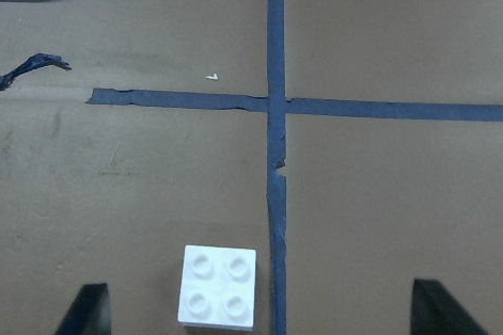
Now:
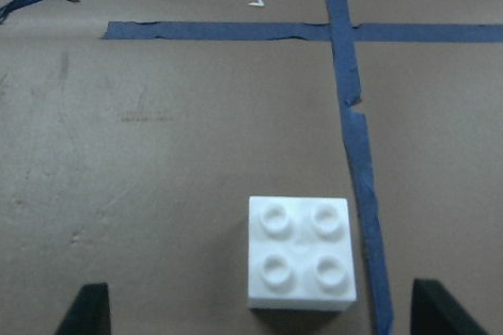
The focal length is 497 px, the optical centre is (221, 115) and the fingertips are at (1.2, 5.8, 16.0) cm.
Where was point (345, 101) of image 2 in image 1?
[272, 165]
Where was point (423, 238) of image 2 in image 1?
[316, 278]
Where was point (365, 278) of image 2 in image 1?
[269, 308]
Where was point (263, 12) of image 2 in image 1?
[216, 84]
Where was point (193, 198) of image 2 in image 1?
[148, 240]
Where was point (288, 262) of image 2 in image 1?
[207, 297]
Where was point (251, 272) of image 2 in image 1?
[181, 302]
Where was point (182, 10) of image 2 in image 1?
[152, 80]
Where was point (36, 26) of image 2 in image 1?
[36, 90]
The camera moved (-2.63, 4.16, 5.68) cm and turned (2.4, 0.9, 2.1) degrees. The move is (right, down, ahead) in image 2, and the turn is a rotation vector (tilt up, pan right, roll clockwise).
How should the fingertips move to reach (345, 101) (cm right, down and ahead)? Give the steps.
In image 1: (272, 165)
Lens distortion: small
With the camera's turn undone = (272, 165) rotated by (-2.4, -0.9, -2.1) degrees = (267, 184)
Parallax in y = 184 - 101 = 83 px
Pixels from centre = 184 - 115 = 69 px
Depth = (focal length × move down - pixels from centre × move ahead) / parallax = (497 × 4.16 - 69 × 5.68) / 83 = (2067.52 - 391.92) / 83 = 1675.6 / 83 = 20.2 cm
Right of the camera = (x - centre x) × depth / focal length = (345 - 221) × 20.2 / 497 = 5.0 cm
Down from the camera = (y - centre y) × depth / focal length = (101 - 115) × 20.2 / 497 = -0.6 cm
From the fingertips = (right, down, depth) - fingertips = (5.0, -0.6, 20.2) - (1.2, 5.8, 16.0) = (3.8, -6.4, 4.2) cm
Would the fingertips close on that exact spot? no
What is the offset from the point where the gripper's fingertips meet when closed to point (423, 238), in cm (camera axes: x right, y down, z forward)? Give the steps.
In image 1: (316, 278)
Lens distortion: small
With the camera's turn undone = (316, 278) rotated by (-2.4, -0.9, -2.1) degrees = (316, 297)
Parallax in x = 316 - 423 = -107 px
Pixels from centre = 316 - 221 = 95 px
Depth = (focal length × move right - pixels from centre × move ahead) / parallax = (497 × (-2.63) - 95 × 5.68) / (-107) = (-1307.11 - 539.6) / (-107) = -1846.71 / (-107) = 17.3 cm
Right of the camera = (x - centre x) × depth / focal length = (423 - 221) × 17.3 / 497 = 7.0 cm
Down from the camera = (y - centre y) × depth / focal length = (238 - 115) × 17.3 / 497 = 4.3 cm
From the fingertips = (right, down, depth) - fingertips = (7.0, 4.3, 17.3) - (1.2, 5.8, 16.0) = (5.8, -1.5, 1.3) cm
Would the fingertips close on that exact spot? no
